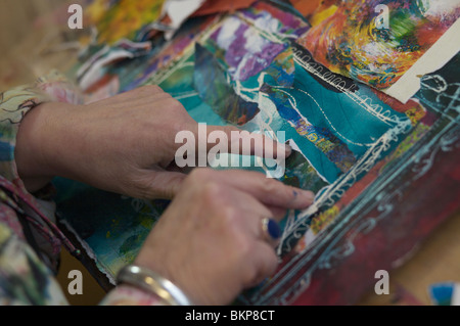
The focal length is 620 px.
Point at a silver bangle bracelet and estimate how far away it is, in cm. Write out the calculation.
Pixel: (152, 284)
Opposite edges: (121, 270), (191, 304)
Size in the image = sqrt((191 - 121)^2 + (304 - 270)^2) = 78 px
Real size ≈ 6.2 cm
Depth = focal length * real size / size in the image = 620 * 6.2 / 78 = 49.3 cm
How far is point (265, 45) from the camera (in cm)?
69.6
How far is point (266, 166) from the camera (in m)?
0.59
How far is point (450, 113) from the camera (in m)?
0.53
